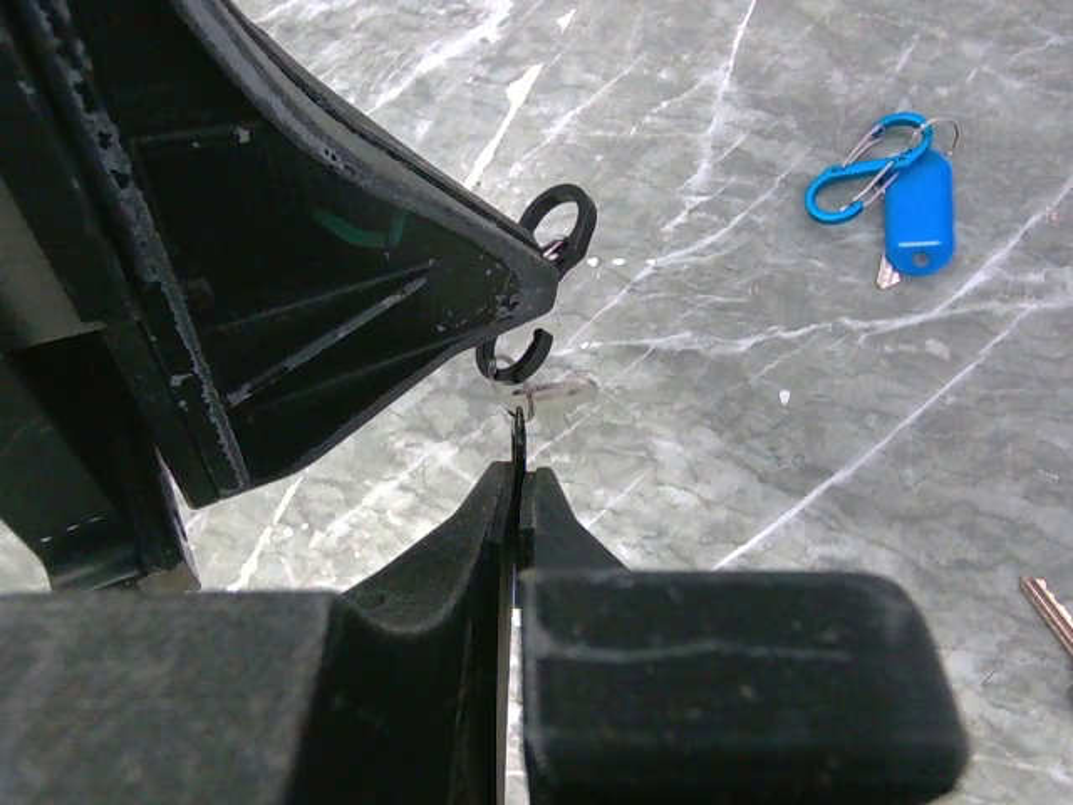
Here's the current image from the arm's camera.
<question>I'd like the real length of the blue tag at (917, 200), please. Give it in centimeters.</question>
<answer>about 4.3 centimeters</answer>
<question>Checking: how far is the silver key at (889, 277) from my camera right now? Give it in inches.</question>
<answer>about 9.5 inches</answer>
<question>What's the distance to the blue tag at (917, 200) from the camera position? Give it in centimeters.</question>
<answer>about 23.7 centimeters</answer>
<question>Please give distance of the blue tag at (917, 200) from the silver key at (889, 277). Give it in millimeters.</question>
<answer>about 29 millimeters</answer>
